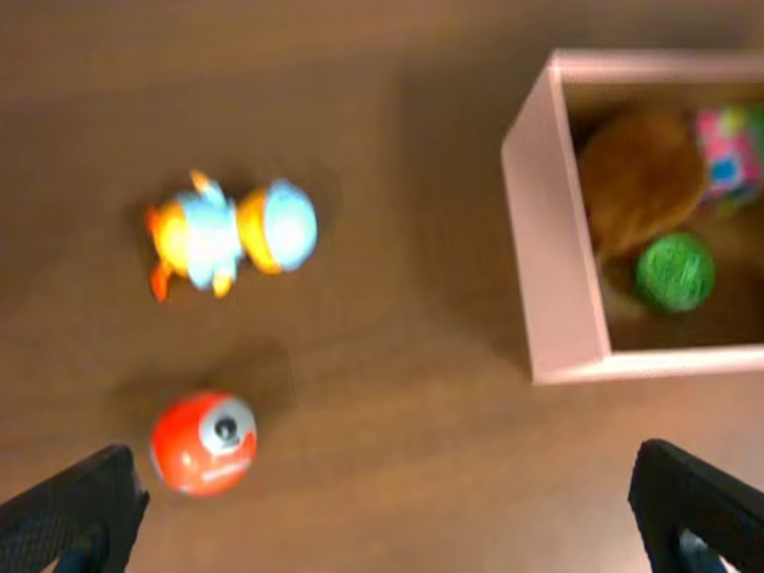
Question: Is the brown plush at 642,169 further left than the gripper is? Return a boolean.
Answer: False

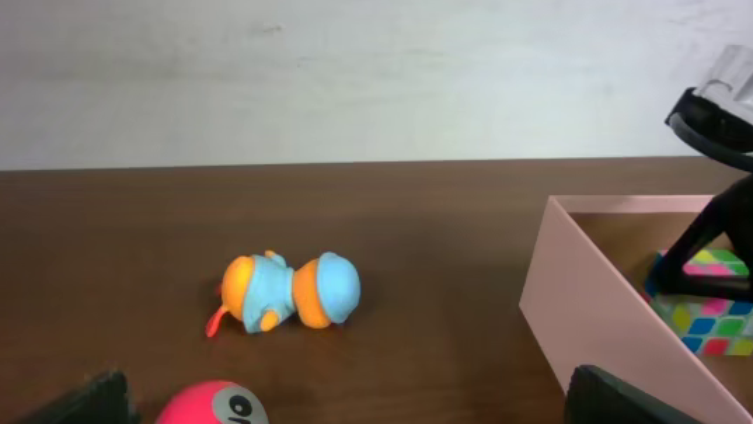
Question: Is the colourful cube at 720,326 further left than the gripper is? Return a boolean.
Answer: False

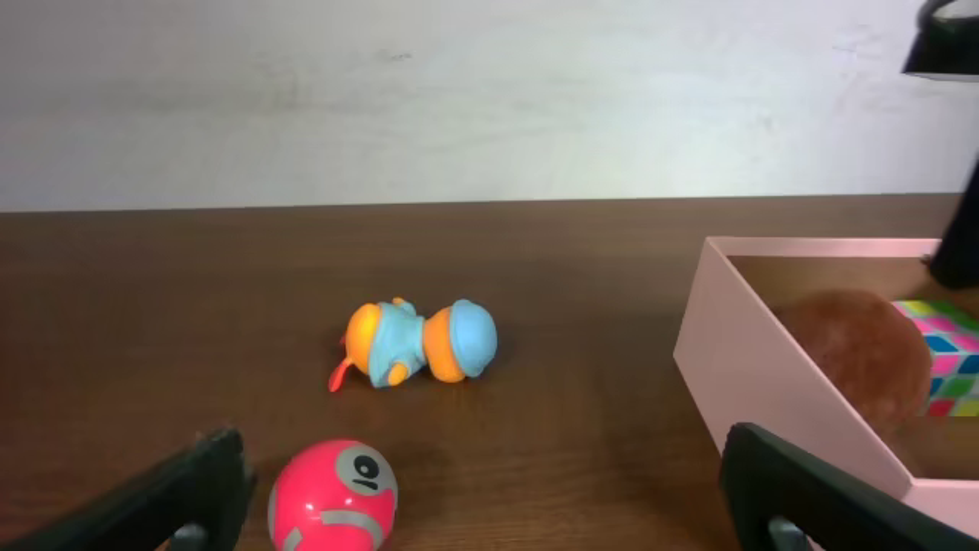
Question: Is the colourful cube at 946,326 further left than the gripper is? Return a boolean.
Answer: False

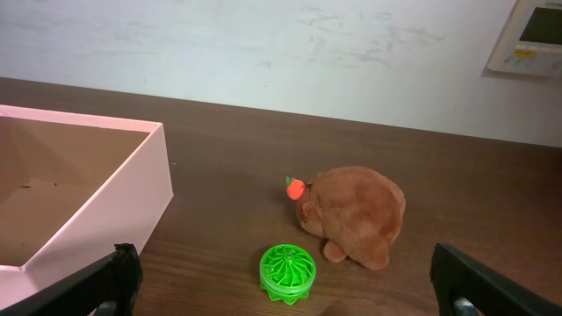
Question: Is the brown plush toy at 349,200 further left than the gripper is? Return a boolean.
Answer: False

